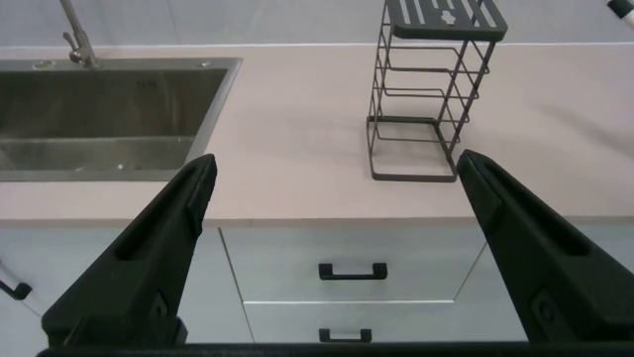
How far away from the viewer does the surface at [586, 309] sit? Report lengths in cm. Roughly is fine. It's about 7 centimeters away.
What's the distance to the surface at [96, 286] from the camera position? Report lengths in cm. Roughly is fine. Somewhere near 7 centimeters.
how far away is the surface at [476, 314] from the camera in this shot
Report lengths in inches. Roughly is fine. The camera is 24 inches from the surface at [476, 314].
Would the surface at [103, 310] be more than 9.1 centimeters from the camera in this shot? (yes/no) No
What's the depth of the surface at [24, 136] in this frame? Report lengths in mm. I'd say 801 millimeters.
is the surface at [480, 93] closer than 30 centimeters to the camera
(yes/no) No
